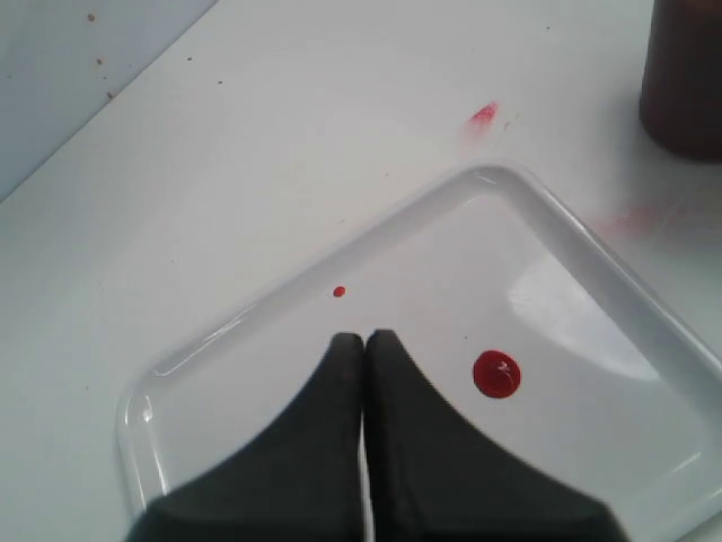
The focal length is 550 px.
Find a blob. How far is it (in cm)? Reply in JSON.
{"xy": [496, 375], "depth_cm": 25.9}
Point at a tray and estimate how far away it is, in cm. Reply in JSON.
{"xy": [485, 175], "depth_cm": 31.5}
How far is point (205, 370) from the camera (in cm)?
30.9
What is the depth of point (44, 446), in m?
0.320
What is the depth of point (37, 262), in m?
0.396
